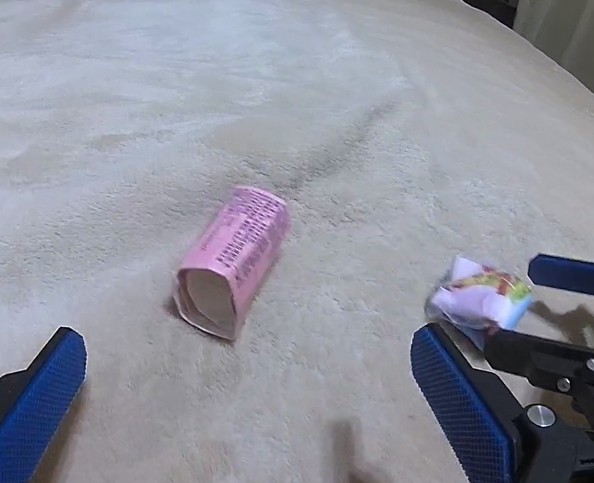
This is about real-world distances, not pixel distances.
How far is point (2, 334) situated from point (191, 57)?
276mm

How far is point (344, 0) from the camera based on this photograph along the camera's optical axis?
0.623 meters

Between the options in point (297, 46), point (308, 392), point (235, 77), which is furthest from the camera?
point (297, 46)

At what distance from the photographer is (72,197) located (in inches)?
7.03

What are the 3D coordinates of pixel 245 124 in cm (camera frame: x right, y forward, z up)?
(-3.2, 24.8, 7.3)

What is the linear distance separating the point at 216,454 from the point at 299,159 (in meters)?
0.168

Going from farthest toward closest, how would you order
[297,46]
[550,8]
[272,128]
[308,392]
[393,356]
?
[550,8]
[297,46]
[272,128]
[393,356]
[308,392]

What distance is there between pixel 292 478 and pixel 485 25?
1064mm

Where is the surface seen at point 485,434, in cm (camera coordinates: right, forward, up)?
(4.0, 7.3, -4.0)

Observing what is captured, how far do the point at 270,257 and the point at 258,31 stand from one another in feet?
1.100

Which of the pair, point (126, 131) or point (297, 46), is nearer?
point (126, 131)

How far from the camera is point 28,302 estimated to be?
0.134m

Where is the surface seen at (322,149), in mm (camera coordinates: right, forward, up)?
(16, 249, 57)

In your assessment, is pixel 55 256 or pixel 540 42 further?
pixel 540 42

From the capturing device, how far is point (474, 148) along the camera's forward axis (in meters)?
0.323

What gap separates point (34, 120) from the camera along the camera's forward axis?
212 millimetres

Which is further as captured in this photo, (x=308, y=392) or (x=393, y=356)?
(x=393, y=356)

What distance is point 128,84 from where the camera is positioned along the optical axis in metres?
0.264

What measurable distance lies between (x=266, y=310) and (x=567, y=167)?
383 mm

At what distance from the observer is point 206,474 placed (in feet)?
0.385

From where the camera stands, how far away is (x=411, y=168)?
272 mm

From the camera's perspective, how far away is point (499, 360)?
0.495 feet

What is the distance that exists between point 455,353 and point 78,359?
0.104 meters
